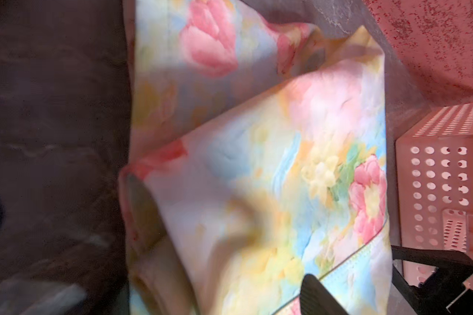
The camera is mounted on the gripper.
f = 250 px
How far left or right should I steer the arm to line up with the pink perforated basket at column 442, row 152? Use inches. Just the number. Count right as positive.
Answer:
+11.1
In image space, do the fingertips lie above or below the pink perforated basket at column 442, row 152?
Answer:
below
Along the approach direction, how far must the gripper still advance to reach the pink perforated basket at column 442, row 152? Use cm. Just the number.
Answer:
20.8
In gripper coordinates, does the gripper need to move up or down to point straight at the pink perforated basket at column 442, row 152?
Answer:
down
